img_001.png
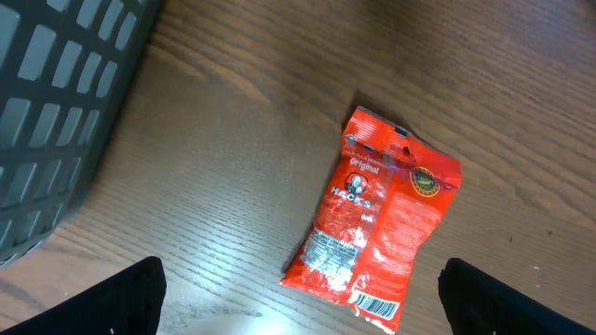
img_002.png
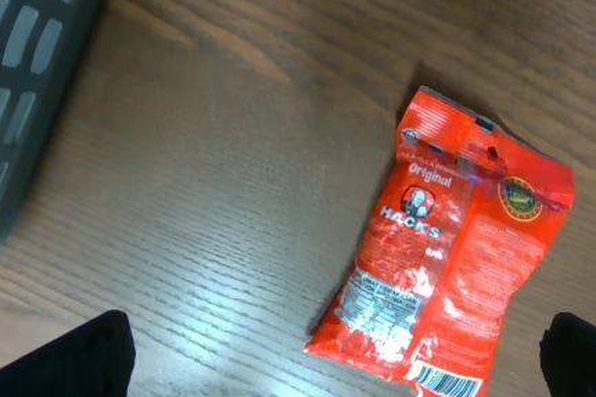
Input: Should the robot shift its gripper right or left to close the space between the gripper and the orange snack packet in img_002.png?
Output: right
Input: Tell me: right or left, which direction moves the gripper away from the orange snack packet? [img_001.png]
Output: left
